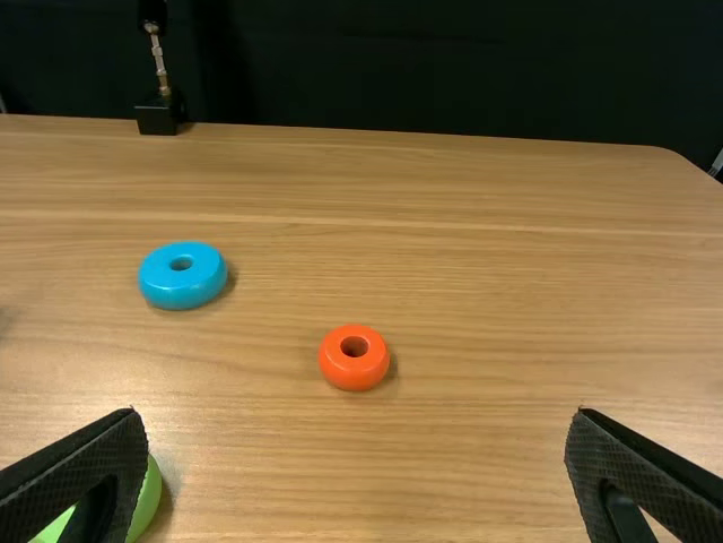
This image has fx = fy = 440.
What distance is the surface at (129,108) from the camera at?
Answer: 71.1 cm
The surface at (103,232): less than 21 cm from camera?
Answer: No
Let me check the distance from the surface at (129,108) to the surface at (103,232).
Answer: 43.3 cm
